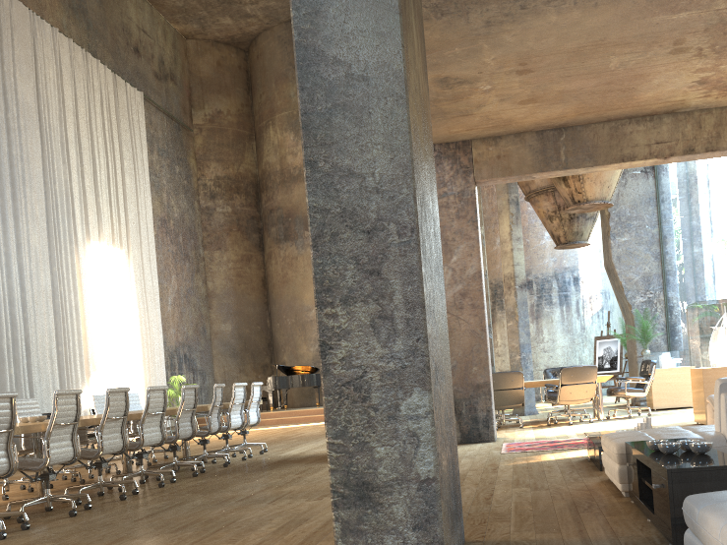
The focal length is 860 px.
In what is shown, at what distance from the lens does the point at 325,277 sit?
3.53m

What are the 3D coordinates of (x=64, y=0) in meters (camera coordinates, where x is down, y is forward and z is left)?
(-5.76, 19.64, 6.43)

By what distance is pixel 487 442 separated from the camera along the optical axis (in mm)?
10839

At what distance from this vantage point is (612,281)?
59.1ft

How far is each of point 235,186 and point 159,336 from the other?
271 inches

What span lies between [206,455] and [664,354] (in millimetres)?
19315

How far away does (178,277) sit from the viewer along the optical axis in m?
24.0

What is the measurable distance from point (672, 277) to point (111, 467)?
18.0 meters

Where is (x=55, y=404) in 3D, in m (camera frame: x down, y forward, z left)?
(1.05, 6.79, 2.44)

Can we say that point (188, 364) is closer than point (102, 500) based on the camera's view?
No

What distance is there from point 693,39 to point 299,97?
6.14m

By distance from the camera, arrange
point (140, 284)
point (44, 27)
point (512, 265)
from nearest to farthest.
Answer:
point (512, 265), point (44, 27), point (140, 284)

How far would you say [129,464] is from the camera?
996 cm

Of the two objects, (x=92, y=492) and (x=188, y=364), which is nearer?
(x=92, y=492)

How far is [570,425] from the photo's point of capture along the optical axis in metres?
12.8

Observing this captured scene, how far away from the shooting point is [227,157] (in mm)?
27053

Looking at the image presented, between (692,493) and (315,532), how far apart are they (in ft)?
7.31

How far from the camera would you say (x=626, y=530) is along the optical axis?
4.32m

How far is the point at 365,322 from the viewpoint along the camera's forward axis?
11.4 ft

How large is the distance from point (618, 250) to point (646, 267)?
2.08ft

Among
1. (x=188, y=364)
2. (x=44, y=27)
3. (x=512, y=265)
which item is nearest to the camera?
(x=512, y=265)

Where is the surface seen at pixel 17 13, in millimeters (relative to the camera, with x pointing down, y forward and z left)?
(-4835, 17254, 6549)

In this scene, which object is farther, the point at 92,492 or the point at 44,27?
the point at 44,27
